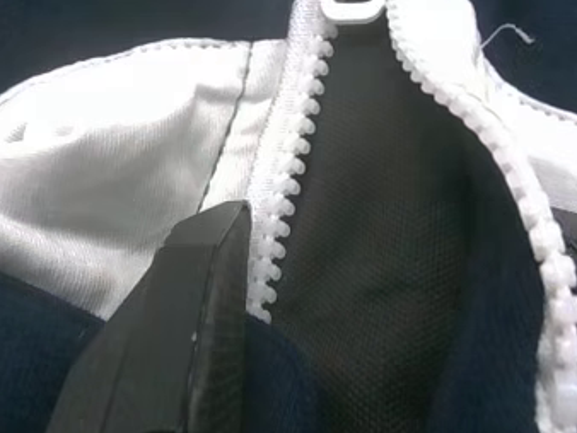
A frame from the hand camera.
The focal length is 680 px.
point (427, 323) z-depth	9 cm.
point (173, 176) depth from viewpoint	10 cm.
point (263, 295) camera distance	10 cm.
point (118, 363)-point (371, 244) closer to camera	Point (118, 363).
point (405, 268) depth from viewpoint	9 cm.
